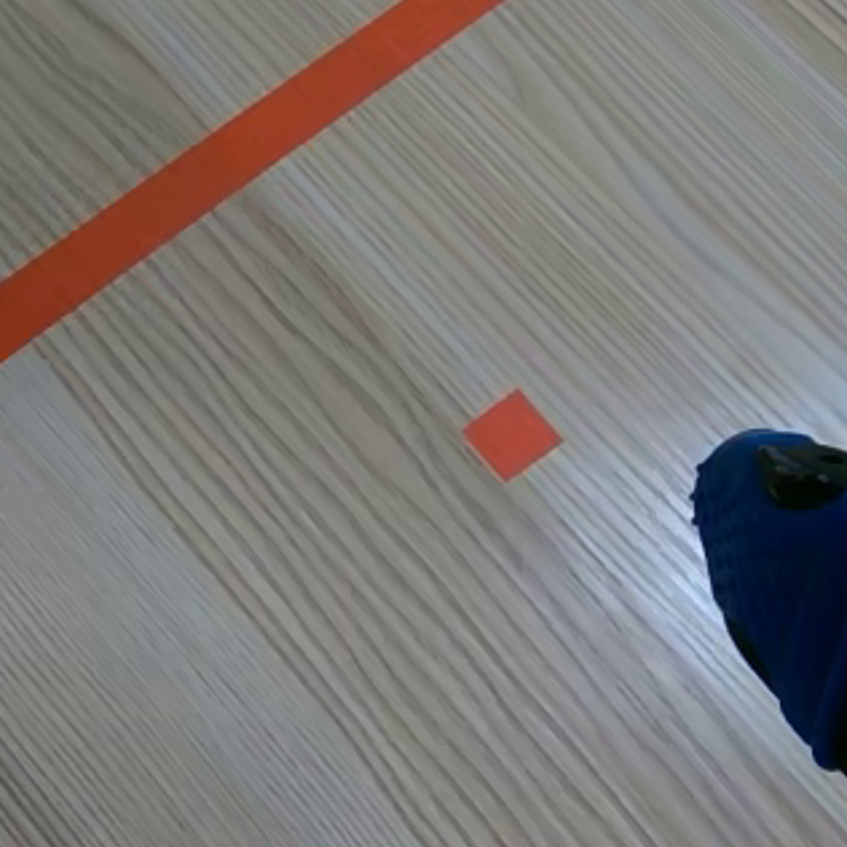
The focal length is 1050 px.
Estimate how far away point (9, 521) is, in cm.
27.8
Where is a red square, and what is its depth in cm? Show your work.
Position in the image: (507, 432)
Opposite edges: (482, 459), (539, 413)
Span in the image = √((539 − 482)² + (459 − 413)²) = 73 px
True span ≈ 2.0 cm
Distance from the camera = focal length × true span / span in the image = 1050 × 2.0 / 73 = 28.8 cm
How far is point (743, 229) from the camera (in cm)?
30.2
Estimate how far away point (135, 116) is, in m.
0.31
